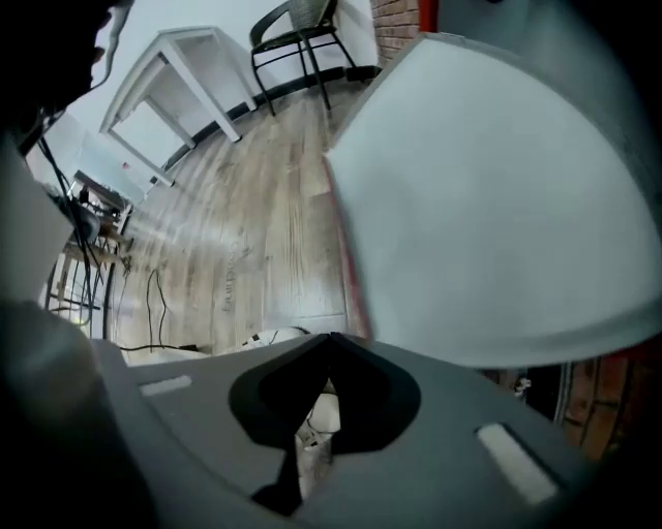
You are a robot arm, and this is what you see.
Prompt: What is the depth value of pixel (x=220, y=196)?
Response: roughly 55.9 centimeters

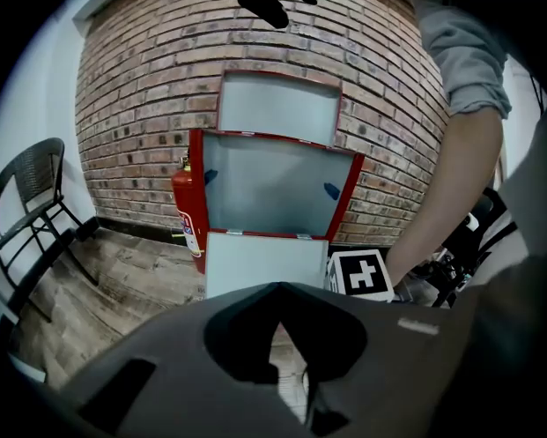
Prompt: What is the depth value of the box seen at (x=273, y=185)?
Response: roughly 43.1 centimeters

